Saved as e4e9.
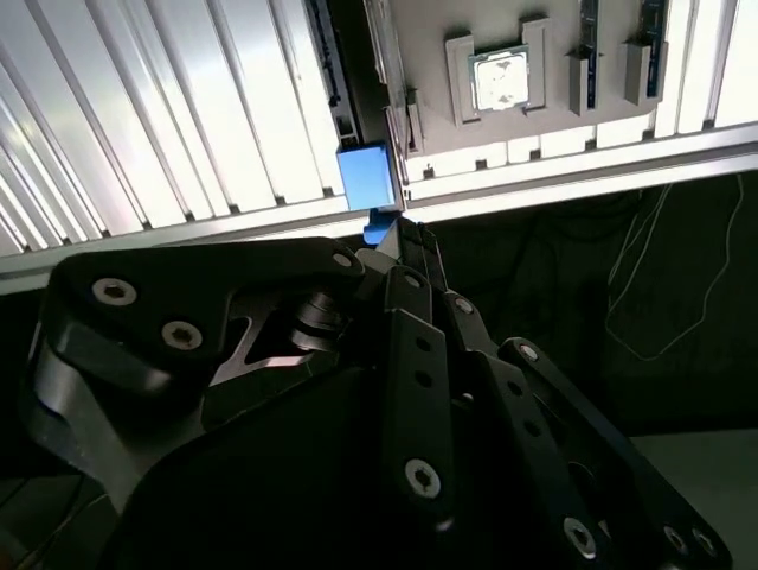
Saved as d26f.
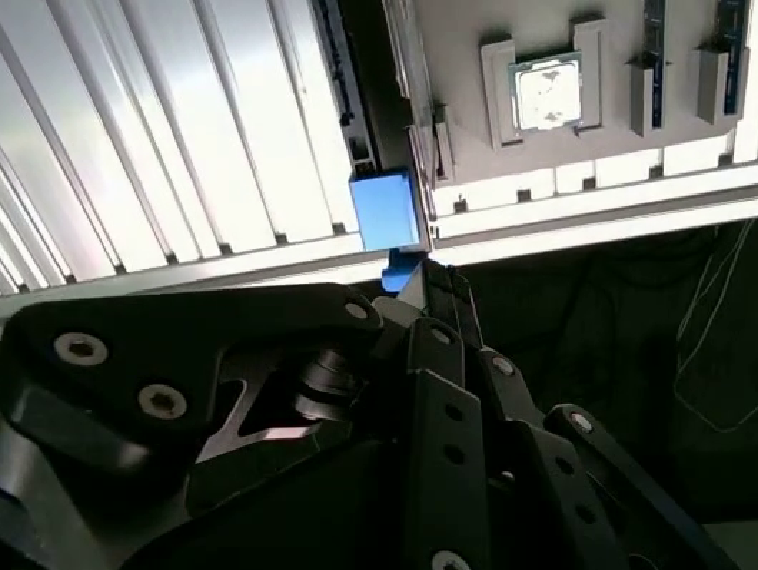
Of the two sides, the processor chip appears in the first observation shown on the right.
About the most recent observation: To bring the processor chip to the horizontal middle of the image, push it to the left.
